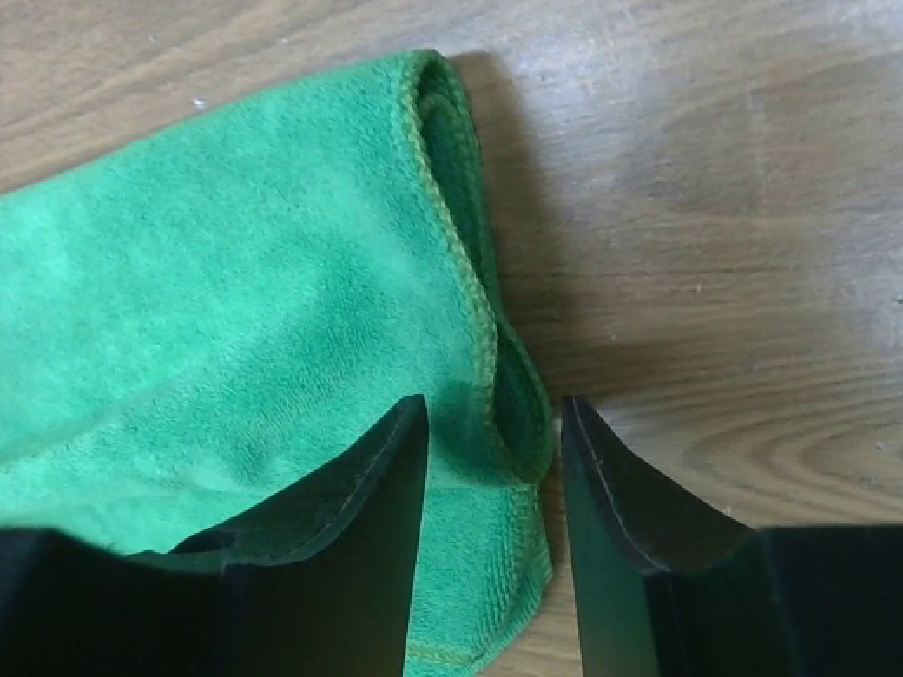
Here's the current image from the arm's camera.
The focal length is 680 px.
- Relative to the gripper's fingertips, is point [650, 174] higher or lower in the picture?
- Higher.
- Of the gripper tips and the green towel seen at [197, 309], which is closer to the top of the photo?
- The green towel seen at [197, 309].
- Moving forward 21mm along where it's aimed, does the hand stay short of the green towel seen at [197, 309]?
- Yes.
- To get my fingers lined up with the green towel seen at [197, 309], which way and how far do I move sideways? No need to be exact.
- Left by 8cm.
